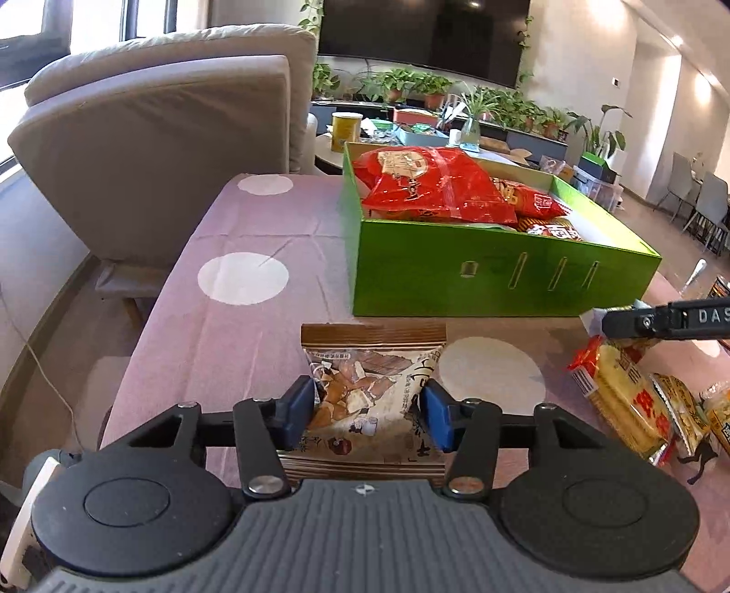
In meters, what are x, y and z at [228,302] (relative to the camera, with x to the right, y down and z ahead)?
(-0.092, -0.002, 0.219)

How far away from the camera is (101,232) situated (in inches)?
22.71

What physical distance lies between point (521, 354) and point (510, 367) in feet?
0.058

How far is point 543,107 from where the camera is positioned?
2.306m

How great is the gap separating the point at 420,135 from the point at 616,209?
2711 millimetres

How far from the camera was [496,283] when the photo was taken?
0.216 meters

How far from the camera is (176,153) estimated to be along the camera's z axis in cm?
45.0

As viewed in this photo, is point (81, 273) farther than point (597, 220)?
Yes

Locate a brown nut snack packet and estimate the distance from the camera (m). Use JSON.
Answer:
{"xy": [369, 387], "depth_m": 0.139}

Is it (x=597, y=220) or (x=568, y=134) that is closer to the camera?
(x=597, y=220)

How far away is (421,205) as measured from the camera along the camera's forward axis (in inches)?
9.29

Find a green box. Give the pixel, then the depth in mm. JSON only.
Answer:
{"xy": [501, 282], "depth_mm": 215}

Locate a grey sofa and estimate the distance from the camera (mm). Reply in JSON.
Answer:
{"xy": [159, 136], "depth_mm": 409}

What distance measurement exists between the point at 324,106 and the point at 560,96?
2.074m

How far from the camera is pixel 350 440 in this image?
127mm

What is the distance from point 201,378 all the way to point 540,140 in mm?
2937

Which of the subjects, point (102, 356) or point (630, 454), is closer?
point (630, 454)

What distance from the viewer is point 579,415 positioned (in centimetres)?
17.0

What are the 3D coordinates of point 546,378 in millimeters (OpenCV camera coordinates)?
(116, 47, 193)

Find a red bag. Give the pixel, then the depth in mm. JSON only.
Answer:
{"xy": [428, 182], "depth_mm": 244}

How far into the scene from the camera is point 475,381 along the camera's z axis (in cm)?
18.8
